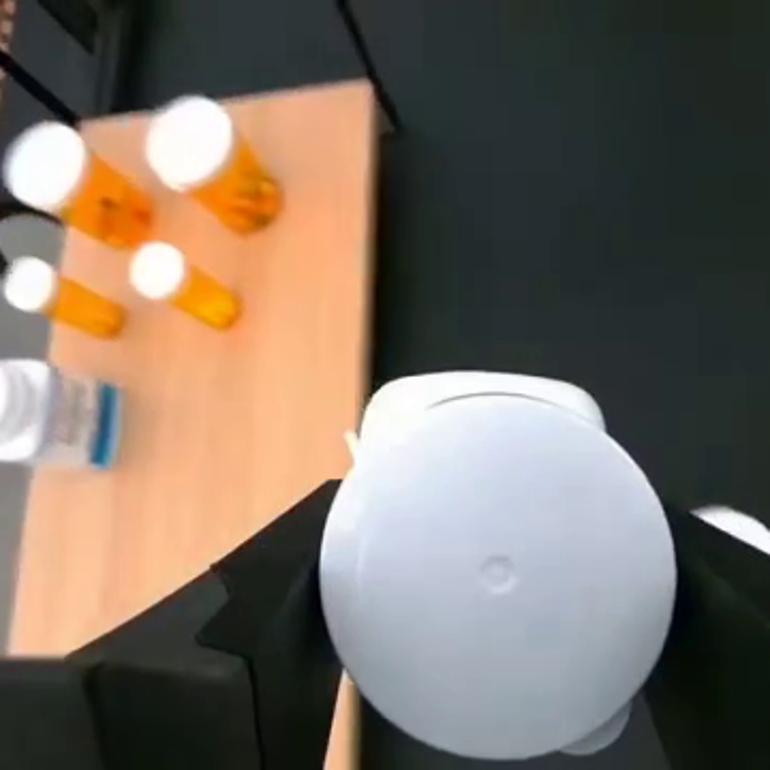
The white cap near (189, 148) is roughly 4.8 cm across.
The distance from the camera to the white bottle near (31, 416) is 31.5 cm.
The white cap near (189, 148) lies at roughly 34.0 cm from the camera.
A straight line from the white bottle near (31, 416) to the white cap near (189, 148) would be 14.8 cm long.
